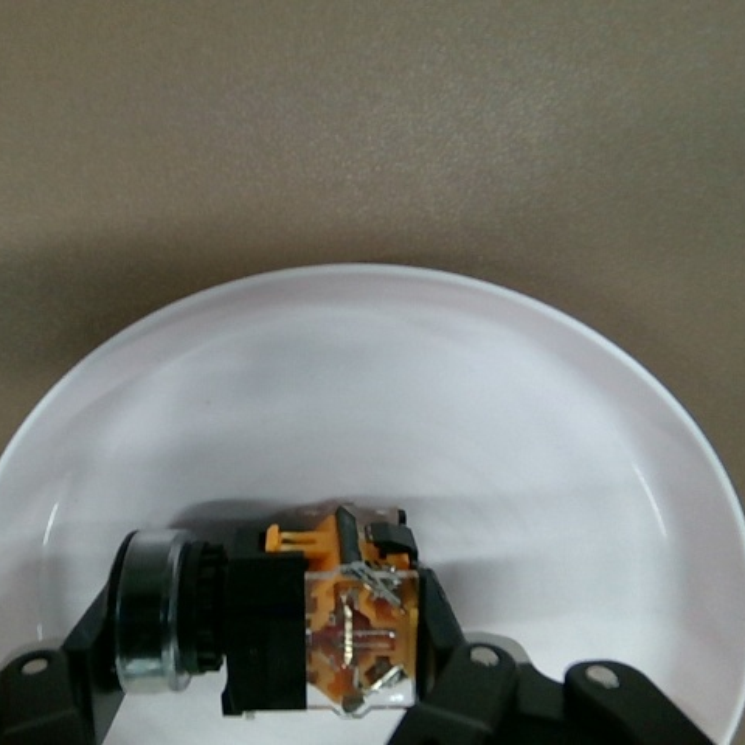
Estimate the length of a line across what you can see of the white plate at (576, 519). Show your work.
True span: about 16.6 cm
Edge pixels: (0, 460), (743, 518)
Apparent span = sqrt((743 - 0)^2 + (518 - 460)^2) = 745 px
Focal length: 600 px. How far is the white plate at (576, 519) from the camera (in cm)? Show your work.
Depth = focal length * true span / apparent span = 600 * 16.6 / 745 = 13.4 cm
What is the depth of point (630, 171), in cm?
13.2
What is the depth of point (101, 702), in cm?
12.5
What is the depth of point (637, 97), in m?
0.128
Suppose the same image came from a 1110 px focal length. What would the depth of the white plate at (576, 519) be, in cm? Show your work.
Depth = focal length * true span / apparent span = 1110 * 16.6 / 745 = 24.7 cm
